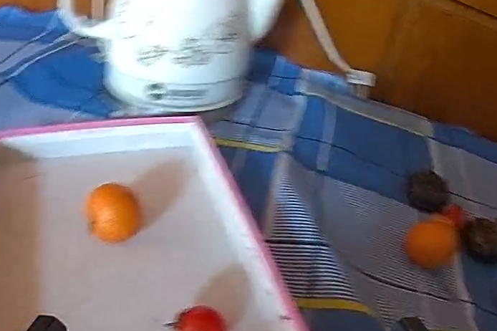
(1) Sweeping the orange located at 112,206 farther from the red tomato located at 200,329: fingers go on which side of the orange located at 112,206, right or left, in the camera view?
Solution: right
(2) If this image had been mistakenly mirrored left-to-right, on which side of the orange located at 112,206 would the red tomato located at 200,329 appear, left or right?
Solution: left
